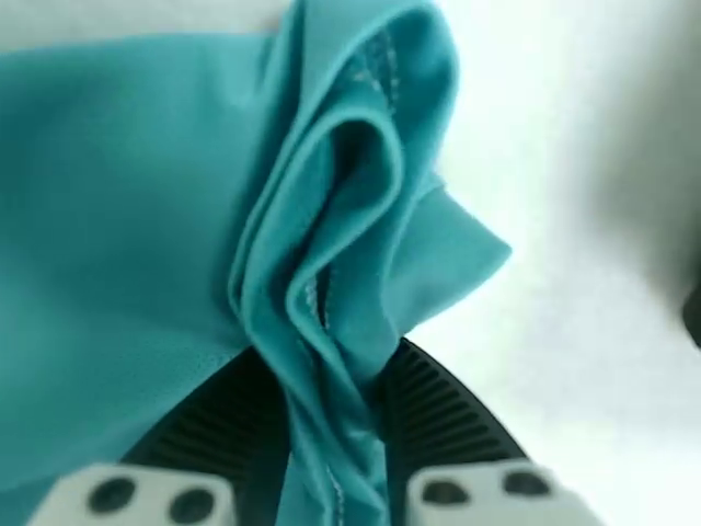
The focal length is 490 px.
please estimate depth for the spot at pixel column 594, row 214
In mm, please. 91 millimetres.
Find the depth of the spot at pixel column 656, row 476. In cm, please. 14.0 centimetres.
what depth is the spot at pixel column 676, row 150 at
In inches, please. 3.3 inches.
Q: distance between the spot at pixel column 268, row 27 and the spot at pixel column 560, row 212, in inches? 2.3 inches.
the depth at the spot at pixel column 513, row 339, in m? 0.111 metres.
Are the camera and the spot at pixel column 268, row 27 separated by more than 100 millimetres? No.
